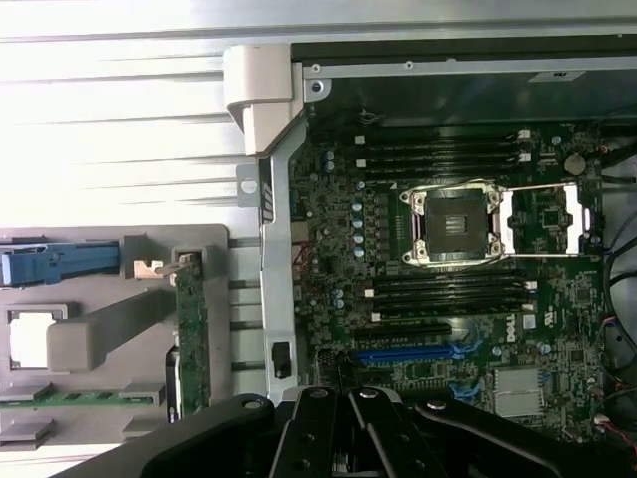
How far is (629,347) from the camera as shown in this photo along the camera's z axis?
14.75 inches

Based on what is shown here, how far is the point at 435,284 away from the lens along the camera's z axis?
361 mm

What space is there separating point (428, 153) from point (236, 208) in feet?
0.607

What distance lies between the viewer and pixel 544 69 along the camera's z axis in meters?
0.215

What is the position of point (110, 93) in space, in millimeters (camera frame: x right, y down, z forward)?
(-197, -138, 371)

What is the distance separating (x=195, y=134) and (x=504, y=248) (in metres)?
0.306

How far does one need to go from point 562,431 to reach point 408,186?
277 millimetres

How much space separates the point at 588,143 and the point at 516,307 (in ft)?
0.554

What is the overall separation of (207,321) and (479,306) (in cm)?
25.0

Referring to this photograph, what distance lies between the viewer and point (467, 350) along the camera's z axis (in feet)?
1.154

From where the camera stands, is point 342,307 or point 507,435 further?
point 342,307

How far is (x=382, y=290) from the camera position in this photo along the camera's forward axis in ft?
1.171

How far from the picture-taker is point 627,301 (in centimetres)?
38.4

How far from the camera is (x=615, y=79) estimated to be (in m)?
0.256

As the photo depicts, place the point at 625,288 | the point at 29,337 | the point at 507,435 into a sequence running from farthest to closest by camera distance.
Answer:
1. the point at 625,288
2. the point at 29,337
3. the point at 507,435

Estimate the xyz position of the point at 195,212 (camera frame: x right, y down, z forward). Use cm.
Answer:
(-11.7, -2.5, 37.4)

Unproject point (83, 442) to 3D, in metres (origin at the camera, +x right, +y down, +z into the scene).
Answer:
(-0.224, 0.194, 0.368)

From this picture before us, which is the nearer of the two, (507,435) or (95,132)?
(507,435)

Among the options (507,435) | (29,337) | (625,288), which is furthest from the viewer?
(625,288)

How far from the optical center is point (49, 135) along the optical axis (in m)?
0.371

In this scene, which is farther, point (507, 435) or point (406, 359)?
point (406, 359)

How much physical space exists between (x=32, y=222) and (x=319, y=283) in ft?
0.920

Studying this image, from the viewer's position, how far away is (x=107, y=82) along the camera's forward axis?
0.370 metres
